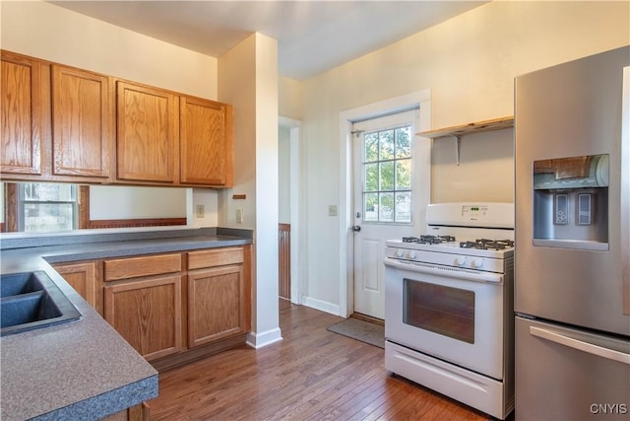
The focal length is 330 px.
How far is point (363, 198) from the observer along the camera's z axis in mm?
3350

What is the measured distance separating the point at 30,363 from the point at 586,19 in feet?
9.59

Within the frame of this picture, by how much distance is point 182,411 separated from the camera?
72.5 inches

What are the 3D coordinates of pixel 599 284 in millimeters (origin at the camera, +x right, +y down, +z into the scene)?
(1205, 312, 1401)

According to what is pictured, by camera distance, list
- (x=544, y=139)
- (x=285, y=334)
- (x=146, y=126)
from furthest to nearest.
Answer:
(x=285, y=334)
(x=146, y=126)
(x=544, y=139)

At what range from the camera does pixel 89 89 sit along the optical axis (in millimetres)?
2250

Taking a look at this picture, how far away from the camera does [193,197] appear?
3.00 meters

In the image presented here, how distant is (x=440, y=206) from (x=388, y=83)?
4.13 ft

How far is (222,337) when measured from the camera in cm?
258

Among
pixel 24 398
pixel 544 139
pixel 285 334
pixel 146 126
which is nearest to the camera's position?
pixel 24 398

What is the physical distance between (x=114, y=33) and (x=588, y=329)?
353 cm

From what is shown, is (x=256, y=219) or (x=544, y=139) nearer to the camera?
(x=544, y=139)

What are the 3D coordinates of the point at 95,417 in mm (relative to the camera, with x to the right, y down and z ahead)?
(-342, 323, 517)

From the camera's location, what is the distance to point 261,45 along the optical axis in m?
2.74

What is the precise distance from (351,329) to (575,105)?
2.35 meters

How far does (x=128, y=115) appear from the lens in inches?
95.0

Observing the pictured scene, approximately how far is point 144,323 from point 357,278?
6.47ft

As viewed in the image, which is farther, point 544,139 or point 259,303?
point 259,303

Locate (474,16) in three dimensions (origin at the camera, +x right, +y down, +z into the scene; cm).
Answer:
(118, -143, 245)

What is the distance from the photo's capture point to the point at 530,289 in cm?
162

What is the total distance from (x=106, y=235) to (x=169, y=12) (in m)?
1.71

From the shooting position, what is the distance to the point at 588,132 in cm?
144

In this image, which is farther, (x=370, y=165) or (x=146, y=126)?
(x=370, y=165)
